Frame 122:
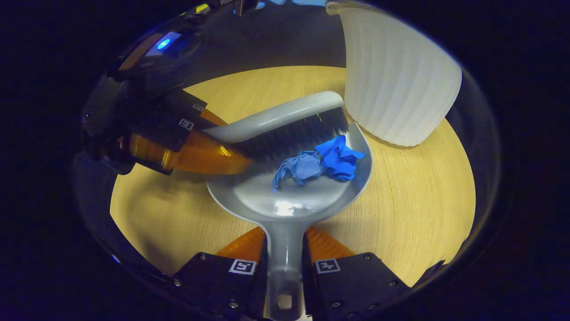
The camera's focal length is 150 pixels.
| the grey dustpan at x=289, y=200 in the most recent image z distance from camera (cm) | 14.9 |
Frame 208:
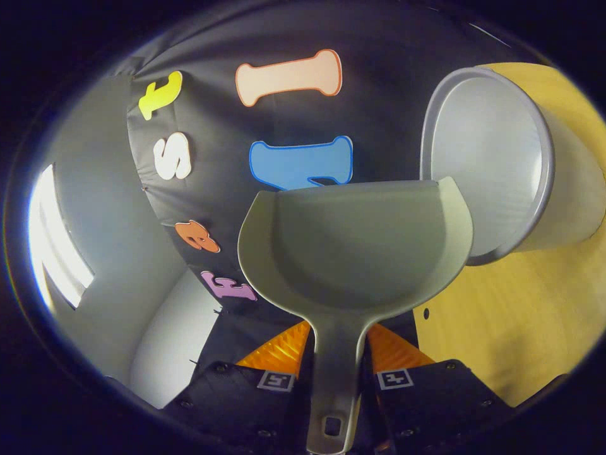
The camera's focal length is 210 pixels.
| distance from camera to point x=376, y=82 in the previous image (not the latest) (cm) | 10.1 |
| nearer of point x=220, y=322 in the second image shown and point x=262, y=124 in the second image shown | point x=262, y=124 in the second image shown |
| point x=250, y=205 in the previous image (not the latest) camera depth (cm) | 15.0 |
